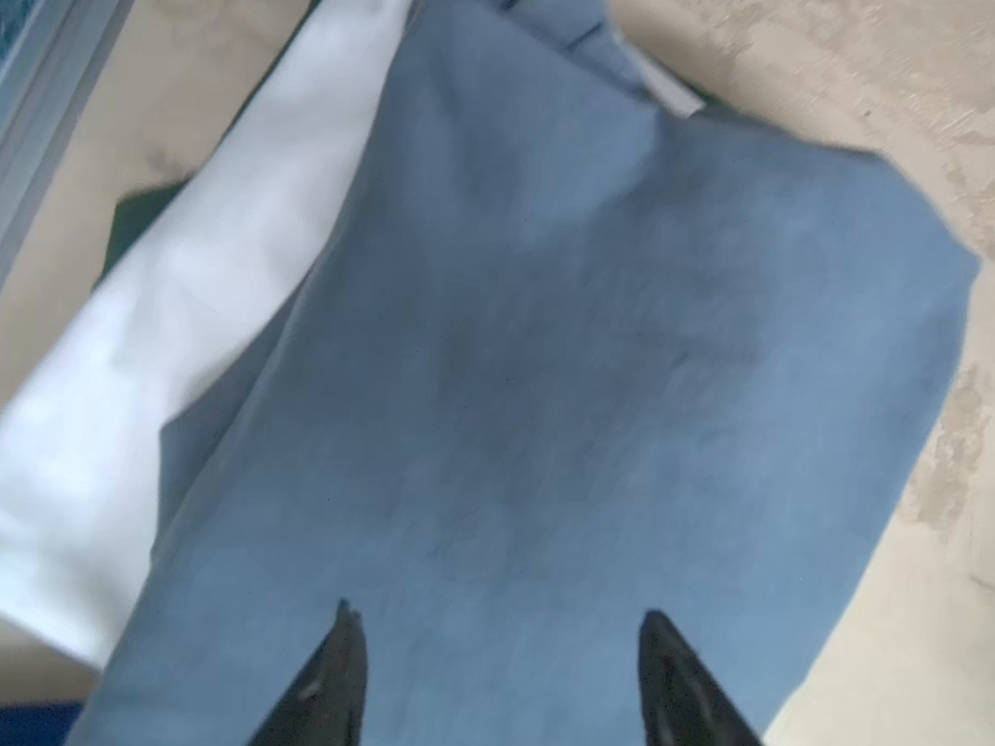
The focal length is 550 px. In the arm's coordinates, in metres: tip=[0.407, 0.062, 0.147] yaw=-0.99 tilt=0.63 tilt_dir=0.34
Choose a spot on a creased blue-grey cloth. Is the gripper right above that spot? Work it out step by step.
Creased blue-grey cloth: at (605, 369)
Where the gripper would land: (468, 573)
Gap right in the image: about 0.036 m
Gap up in the image: about 0.046 m
Image right, in the arm's axes = (cos(yaw), sin(yaw)) = (cos(-0.99), sin(-0.99)) = (0.549, -0.836)
Image up, in the arm's axes = (-sin(yaw), cos(yaw)) = (0.836, 0.549)
Move = gap right * image right + gap up * image up = 0.036 * (0.549, -0.836) + 0.046 * (0.836, 0.549) = (0.058, -0.005) m
Target = tip + move = (0.407, 0.062) + (0.058, -0.005) = (0.465, 0.057) m
Distance to move = sqrt(0.058^2 + (-0.005)^2) = 0.058 m
Lined up (within 0.02 m)? 0.058 >= 0.02, so no
